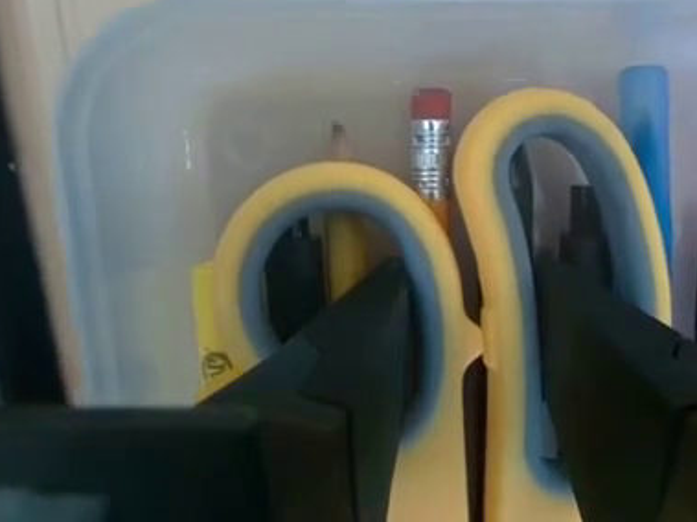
**Question:** Of the yellow-handled scissors near <539, 111> or the red eraser near <429, 98>, which would a left-moving sweep hit last? Format: JSON
**Answer:** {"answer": "the red eraser"}

**Question:** If the blue pen near <642, 120> were spun around to face directly toward the red eraser near <429, 98>, which side of the picture would it be facing, left or right? Format: JSON
**Answer:** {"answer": "left"}

